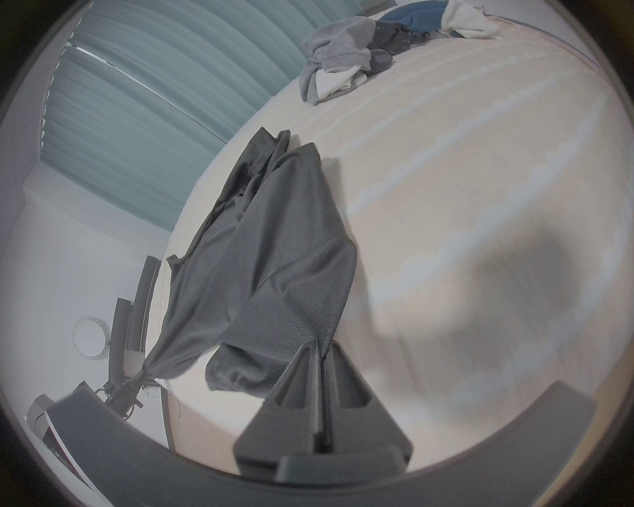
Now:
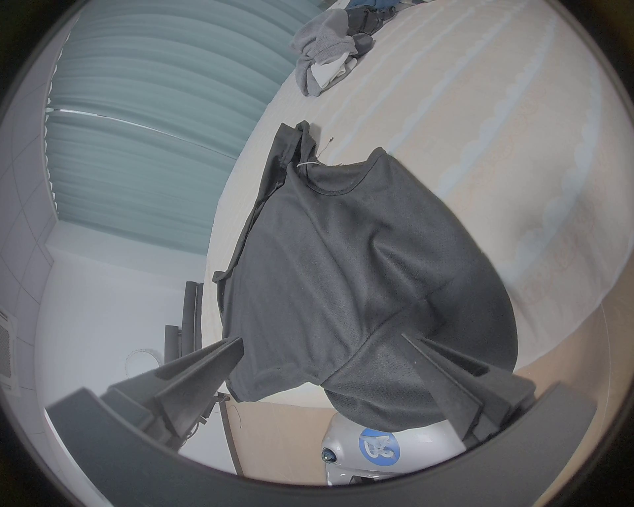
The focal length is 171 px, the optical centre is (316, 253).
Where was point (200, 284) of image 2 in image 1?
[160, 262]
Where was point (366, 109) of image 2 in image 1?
[352, 138]
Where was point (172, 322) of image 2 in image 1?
[125, 296]
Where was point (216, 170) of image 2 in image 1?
[203, 149]
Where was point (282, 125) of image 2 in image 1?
[261, 130]
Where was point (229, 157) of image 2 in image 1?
[220, 139]
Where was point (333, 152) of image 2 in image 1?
hidden
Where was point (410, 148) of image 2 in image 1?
[383, 209]
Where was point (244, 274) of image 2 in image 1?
[192, 280]
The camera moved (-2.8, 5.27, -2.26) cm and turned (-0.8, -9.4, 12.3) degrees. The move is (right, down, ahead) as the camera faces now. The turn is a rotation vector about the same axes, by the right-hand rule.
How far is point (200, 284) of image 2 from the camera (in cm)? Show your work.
In image 1: (160, 262)
Lens distortion: too large to triangulate
Depth ≈ 210.4 cm
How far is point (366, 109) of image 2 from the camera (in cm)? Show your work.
In image 1: (352, 138)
Lens distortion: too large to triangulate
Depth ≈ 18.6 cm
